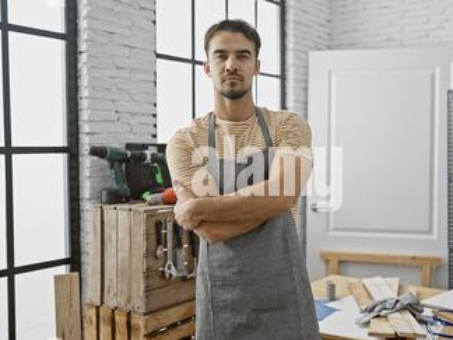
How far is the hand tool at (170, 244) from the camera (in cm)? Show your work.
Edge pixels: (166, 218), (171, 278)
Physical size across the line of sight ≈ 23.1 cm
Size in pixels = √((171 − 166)² + (278 − 218)²) = 60 px
Focal length ≈ 560 px
Depth = focal length × physical size / size in pixels = 560 × 23.1 / 60 = 215.6 cm
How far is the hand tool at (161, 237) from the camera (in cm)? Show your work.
Edge pixels: (162, 219), (160, 258)
Physical size across the line of sight ≈ 14.9 cm
Size in pixels = √((162 − 160)² + (258 − 219)²) = 39 px
Depth = focal length × physical size / size in pixels = 560 × 14.9 / 39 = 213.9 cm
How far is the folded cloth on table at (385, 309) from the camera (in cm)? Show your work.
Edge pixels: (356, 318), (423, 308)
Physical size across the line of sight ≈ 21.8 cm
Size in pixels = √((423 − 356)² + (318 − 308)²) = 68 px
Depth = focal length × physical size / size in pixels = 560 × 21.8 / 68 = 179.5 cm
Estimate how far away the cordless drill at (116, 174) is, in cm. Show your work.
Edge pixels: (109, 146), (109, 203)
Physical size across the line of sight ≈ 23.6 cm
Size in pixels = 203 − 146 = 57 px
Depth = focal length × physical size / size in pixels = 560 × 23.6 / 57 = 231.9 cm
